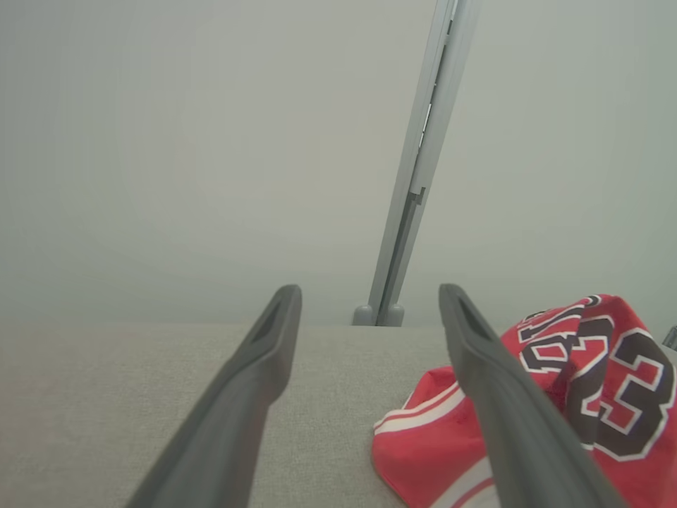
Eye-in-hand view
**Question:** Distance from the garment at <602, 395> to the point at <108, 480>? [mm]
**Answer:** 301

**Question:** For this image, is the camera closer to the point at <279, 178> or not, when compared with the point at <298, 406>?
**Answer:** no

**Question:** How far would I have to move to get from the point at <321, 375> to the point at <285, 40> in a straight line? [mm]
**Answer:** 467

**Question:** From where this photo was taken, how far away is the garment at <602, 395>? [mm]
**Answer:** 188

**Question:** Depth estimate for the point at <285, 40>, please. [mm]
**Answer:** 515

